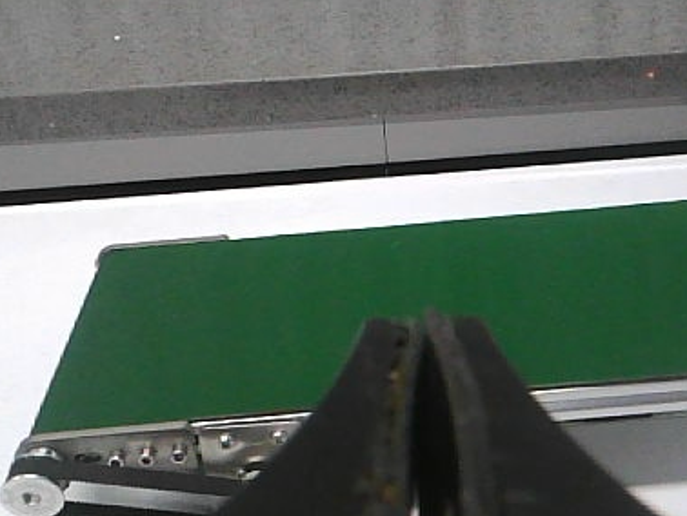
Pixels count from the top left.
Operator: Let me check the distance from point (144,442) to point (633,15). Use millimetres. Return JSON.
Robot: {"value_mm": 532}
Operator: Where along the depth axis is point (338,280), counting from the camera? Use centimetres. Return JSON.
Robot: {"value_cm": 51.3}
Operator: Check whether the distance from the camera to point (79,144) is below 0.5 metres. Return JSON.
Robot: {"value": false}
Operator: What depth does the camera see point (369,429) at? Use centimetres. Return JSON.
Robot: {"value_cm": 8.9}
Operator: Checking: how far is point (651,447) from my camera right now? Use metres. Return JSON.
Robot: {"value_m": 0.479}
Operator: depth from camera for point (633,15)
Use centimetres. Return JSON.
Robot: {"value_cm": 72.7}
